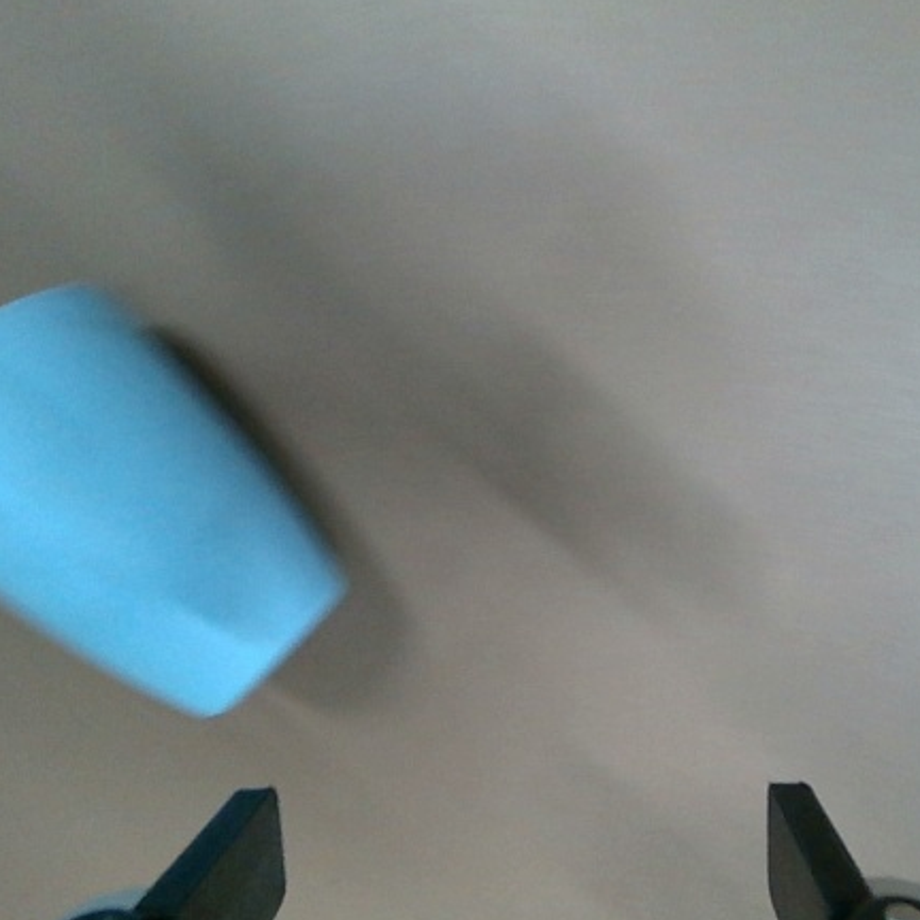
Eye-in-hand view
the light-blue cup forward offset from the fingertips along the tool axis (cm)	3.5
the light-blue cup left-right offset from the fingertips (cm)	left by 10.7
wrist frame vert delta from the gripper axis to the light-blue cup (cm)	up by 6.2
